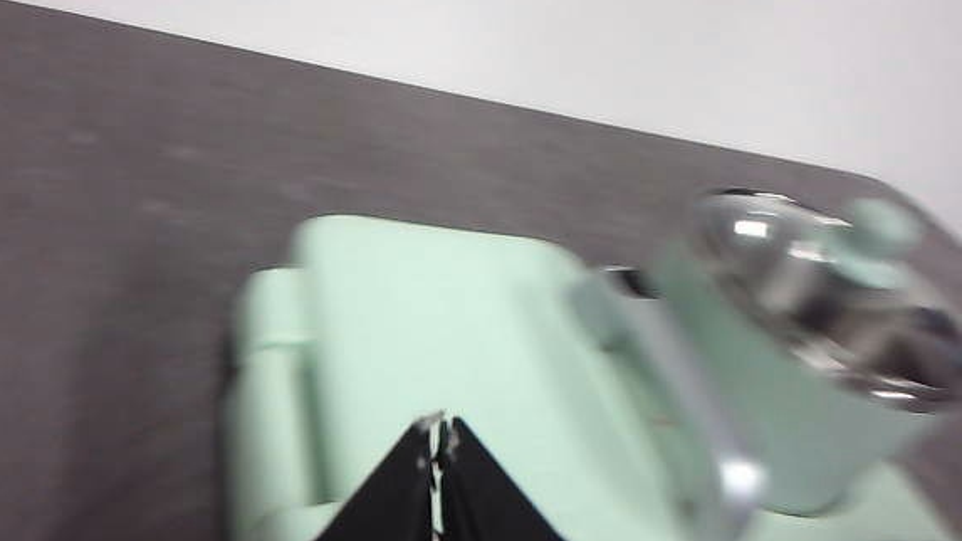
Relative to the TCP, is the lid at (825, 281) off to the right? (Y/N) Y.
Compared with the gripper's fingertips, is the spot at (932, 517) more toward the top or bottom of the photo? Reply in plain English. The spot at (932, 517) is closer to the bottom edge than the gripper's fingertips.
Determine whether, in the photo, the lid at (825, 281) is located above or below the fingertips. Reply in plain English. The lid at (825, 281) appears above the fingertips in the photo.
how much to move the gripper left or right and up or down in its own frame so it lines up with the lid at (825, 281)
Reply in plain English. Shift 19.2 centimetres to the right and 7.2 centimetres down.
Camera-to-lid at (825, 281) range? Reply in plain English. About 38.3 centimetres from the camera.
